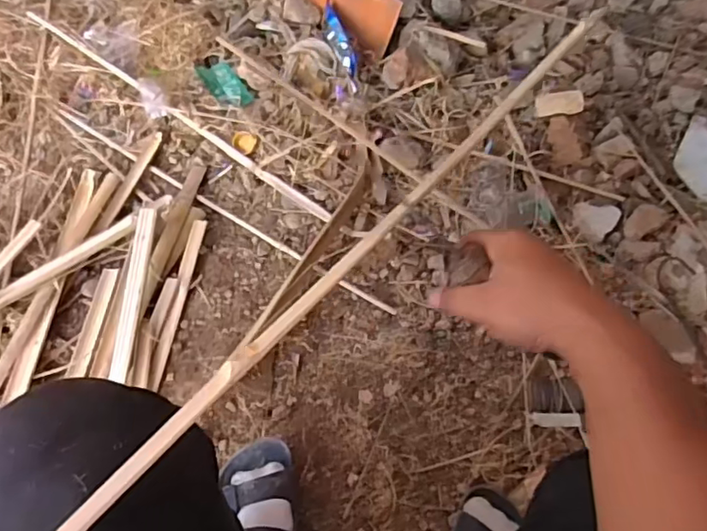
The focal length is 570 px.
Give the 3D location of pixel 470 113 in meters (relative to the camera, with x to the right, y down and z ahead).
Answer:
(0.209, -0.271, 1.012)

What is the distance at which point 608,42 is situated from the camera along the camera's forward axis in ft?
3.613

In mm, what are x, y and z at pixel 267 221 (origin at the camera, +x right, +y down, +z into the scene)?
(-144, -74, 961)

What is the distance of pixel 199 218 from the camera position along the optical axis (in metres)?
0.947

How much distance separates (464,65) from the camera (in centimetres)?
107.6

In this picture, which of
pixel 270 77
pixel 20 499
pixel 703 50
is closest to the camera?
pixel 20 499

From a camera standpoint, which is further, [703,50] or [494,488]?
[703,50]

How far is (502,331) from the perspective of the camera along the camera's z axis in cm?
39.3

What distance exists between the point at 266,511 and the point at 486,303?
439mm

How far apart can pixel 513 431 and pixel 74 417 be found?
1.958ft

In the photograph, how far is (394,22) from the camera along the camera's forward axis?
1.010 m

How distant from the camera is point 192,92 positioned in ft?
3.301

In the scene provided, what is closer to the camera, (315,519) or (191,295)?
(315,519)

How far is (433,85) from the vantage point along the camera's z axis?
1.008 meters

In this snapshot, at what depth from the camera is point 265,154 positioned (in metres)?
0.985

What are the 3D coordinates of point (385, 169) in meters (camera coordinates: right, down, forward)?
(0.054, -0.164, 0.965)

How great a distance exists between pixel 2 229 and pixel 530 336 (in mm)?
902

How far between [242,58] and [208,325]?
0.490 m

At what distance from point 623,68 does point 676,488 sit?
3.241 ft

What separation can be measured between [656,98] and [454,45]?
0.397 metres

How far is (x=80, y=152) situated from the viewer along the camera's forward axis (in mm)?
997

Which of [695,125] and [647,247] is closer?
[647,247]

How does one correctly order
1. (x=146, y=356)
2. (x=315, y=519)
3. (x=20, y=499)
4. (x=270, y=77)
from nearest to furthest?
(x=20, y=499) < (x=315, y=519) < (x=146, y=356) < (x=270, y=77)
